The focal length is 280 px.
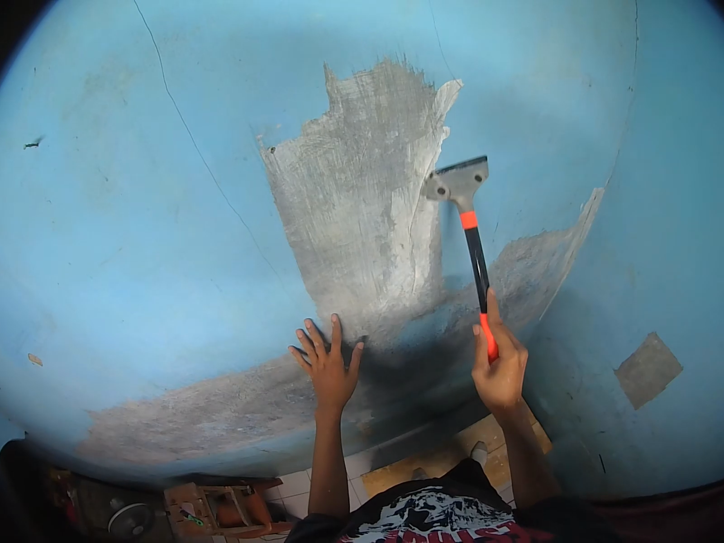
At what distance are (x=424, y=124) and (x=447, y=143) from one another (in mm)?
47

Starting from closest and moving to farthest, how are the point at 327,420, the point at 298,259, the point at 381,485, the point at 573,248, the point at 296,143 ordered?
the point at 296,143
the point at 298,259
the point at 327,420
the point at 573,248
the point at 381,485

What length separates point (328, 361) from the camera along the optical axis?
497 millimetres

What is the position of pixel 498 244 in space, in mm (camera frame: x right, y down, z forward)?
(278, -57, 520)

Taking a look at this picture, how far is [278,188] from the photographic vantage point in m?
0.289

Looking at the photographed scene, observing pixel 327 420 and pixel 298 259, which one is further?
pixel 327 420

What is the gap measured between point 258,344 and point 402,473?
4.151 feet

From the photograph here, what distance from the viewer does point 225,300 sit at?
0.367m

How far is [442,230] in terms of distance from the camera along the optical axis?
43.2 centimetres

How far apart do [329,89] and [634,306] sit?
0.975 meters

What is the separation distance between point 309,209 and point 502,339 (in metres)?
0.292

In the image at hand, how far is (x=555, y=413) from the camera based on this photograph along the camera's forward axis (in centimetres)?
112.5

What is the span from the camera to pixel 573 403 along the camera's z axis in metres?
0.951

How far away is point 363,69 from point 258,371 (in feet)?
1.804

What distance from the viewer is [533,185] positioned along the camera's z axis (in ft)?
1.405

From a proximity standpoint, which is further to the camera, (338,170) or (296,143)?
(338,170)

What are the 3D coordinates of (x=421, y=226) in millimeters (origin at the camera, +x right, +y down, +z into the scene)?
(90, -68, 410)

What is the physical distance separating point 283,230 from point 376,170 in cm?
13.4

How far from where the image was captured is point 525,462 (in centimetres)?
28.7

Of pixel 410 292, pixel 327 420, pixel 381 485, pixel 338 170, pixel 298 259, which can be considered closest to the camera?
pixel 338 170

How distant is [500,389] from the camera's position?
308 mm

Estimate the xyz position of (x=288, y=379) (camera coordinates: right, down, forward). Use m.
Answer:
(-0.170, 0.244, 0.586)
